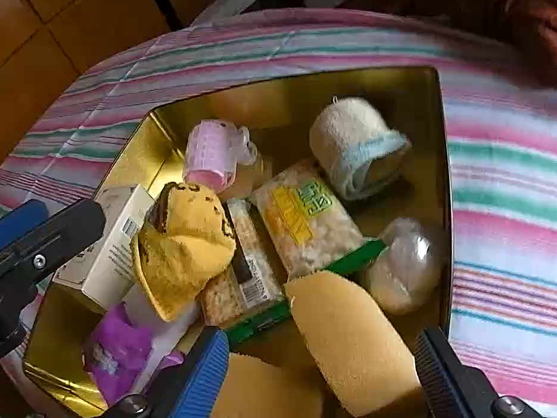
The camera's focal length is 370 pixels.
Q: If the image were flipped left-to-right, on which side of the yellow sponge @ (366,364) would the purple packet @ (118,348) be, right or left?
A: right
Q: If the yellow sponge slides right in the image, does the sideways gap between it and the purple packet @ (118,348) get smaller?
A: no
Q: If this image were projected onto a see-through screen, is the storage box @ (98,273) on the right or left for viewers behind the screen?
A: right
